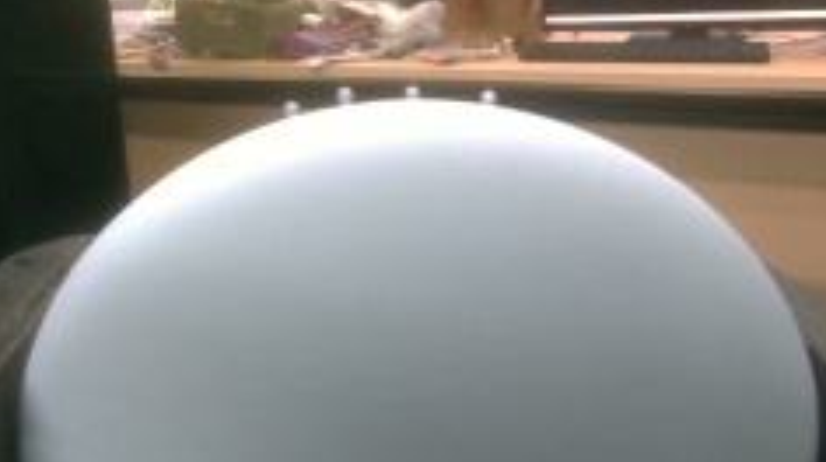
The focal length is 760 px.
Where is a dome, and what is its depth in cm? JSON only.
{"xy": [421, 386], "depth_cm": 6.5}
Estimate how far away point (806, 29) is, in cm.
149.2
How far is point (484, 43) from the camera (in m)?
1.593
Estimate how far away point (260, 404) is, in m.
0.066
